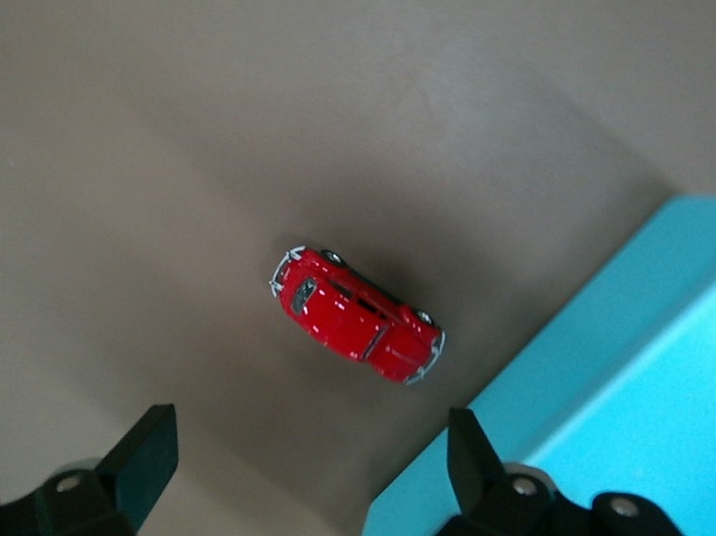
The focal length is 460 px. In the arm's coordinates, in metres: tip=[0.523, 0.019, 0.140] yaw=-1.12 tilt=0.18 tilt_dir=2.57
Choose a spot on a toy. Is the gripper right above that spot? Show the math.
Toy: at (358, 315)
Going straight down, the gripper lands at: (353, 321)
Error right in the picture ≈ 0.003 m
Error up in the picture ≈ 0.003 m
Picture right, in the arm's axes = (cos(yaw), sin(yaw)) = (cos(-1.12), sin(-1.12)) = (0.436, -0.900)
Picture up, in the arm's axes = (-sin(yaw), cos(yaw)) = (0.900, 0.436)
Move = error right × picture right + error up × picture up = 0.003 × (0.436, -0.900) + 0.003 × (0.900, 0.436) = (0.004, -0.001) m
New position = tip + move = (0.523, 0.019) + (0.004, -0.001) = (0.527, 0.018) m
Length of the move = √(0.004² + (-0.001)²) = 0.004 m
Lined up (within 0.02 m)? 0.004 < 0.02, so yes
